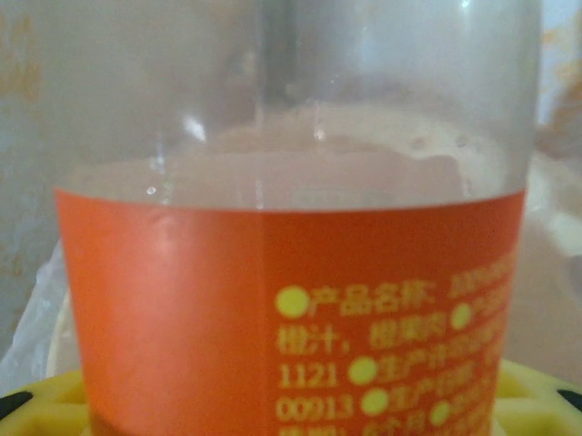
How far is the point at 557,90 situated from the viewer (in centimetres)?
20.1

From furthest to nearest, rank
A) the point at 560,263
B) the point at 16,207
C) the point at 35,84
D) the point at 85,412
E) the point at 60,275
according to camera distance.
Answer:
the point at 16,207, the point at 35,84, the point at 560,263, the point at 60,275, the point at 85,412

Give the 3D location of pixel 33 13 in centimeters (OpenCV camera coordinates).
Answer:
(-13.5, -11.0, 19.0)

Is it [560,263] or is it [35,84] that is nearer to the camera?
[560,263]

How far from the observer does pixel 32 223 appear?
0.817 ft

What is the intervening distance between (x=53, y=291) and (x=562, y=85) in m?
0.275

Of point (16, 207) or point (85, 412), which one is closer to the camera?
point (85, 412)

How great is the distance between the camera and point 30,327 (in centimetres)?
13.4

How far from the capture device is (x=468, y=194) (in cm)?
21.6

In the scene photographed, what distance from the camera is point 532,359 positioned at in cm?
18.9

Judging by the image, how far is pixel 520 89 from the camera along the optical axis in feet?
0.695

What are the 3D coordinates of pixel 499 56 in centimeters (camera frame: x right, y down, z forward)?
(12.7, -9.7, 21.1)

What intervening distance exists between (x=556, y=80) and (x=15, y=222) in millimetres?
348

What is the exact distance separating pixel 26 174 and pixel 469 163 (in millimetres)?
276

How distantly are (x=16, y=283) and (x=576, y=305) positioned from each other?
14.04 inches

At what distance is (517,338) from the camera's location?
0.655 ft

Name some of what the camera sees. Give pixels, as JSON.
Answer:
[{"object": "clear plastic bottle", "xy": [291, 300]}]

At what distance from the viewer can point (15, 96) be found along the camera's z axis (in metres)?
0.203
